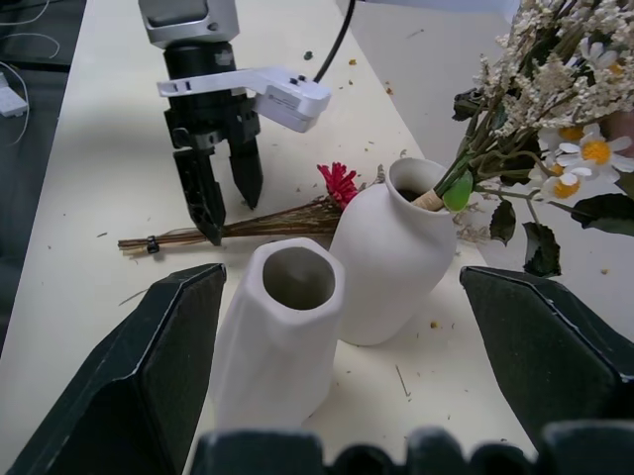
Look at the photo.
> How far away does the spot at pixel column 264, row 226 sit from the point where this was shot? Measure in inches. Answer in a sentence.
Looking through the camera, the spot at pixel column 264, row 226 is about 13 inches away.
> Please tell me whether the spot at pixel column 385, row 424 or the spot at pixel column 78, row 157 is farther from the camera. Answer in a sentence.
Seen from the camera, of the spot at pixel column 385, row 424 and the spot at pixel column 78, row 157 the further one is the spot at pixel column 78, row 157.
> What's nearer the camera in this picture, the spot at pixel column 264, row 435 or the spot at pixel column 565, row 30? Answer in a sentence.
Looking at the spot at pixel column 264, row 435 and the spot at pixel column 565, row 30, the camera sits closer to the spot at pixel column 264, row 435.
